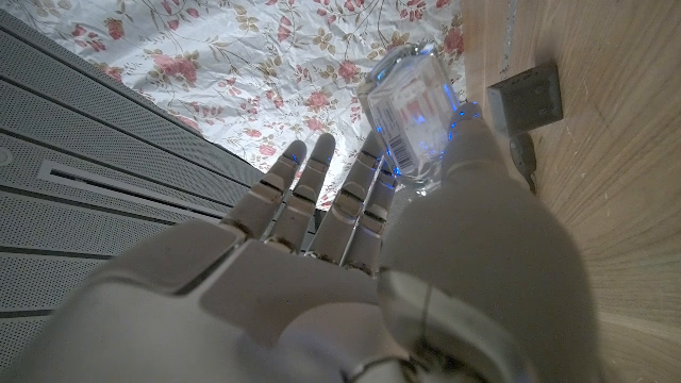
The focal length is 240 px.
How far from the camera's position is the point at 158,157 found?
1.372m

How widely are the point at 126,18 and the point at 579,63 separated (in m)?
0.784

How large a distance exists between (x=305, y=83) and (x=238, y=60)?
0.174 m

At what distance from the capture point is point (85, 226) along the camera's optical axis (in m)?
1.055

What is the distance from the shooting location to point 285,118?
752 mm

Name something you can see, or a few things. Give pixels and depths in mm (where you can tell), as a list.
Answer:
- dark grey block (526, 98): 267 mm
- shaker (413, 104)

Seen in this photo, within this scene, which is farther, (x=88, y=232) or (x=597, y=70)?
(x=88, y=232)

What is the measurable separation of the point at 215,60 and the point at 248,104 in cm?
12.9

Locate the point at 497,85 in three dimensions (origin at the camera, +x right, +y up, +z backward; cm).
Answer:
(18.9, 13.1, -29.5)

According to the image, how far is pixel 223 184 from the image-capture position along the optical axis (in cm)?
169.8

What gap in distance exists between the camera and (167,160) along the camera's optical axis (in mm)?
1416

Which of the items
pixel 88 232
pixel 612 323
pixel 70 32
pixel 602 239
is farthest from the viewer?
pixel 88 232

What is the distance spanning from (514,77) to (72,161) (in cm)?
162.9

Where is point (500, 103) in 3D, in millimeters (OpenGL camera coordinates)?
(183, 104, -279)

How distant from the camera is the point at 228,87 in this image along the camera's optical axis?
25.97 inches

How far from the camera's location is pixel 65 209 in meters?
1.015

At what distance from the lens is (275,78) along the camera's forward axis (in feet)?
2.127

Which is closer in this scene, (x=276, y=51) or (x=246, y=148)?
(x=276, y=51)
